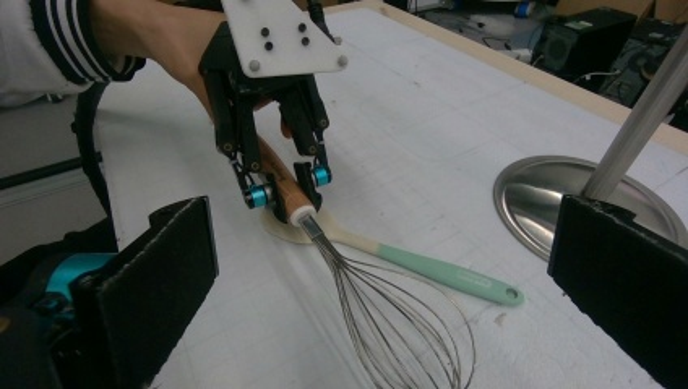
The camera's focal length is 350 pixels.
- Depth check: which is nearer the camera, the spatula at (422, 268) or pixel (383, 39)?
- The spatula at (422, 268), by the look of it.
- Depth check: which is nearer the camera, pixel (460, 33) or pixel (500, 81)?
- Pixel (500, 81), by the look of it.
- Depth check: which is nearer the camera, pixel (382, 17) or pixel (346, 287)?
- Pixel (346, 287), by the look of it.
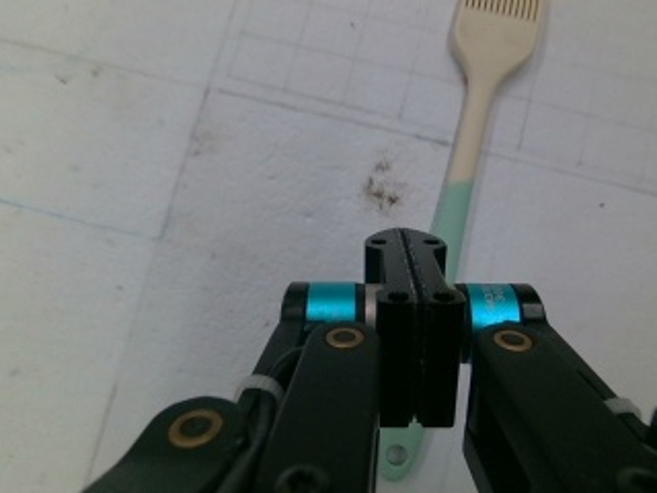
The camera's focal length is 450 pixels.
- Depth check: which is nearer the camera, pixel (489, 354) or pixel (76, 60)?
- Pixel (489, 354), by the look of it.
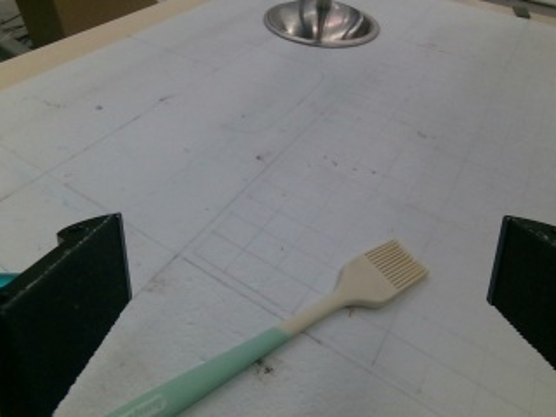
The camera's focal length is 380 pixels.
- Depth check: which is nearer the camera, the brush at (297, 324) or pixel (240, 113)?
- The brush at (297, 324), by the look of it.
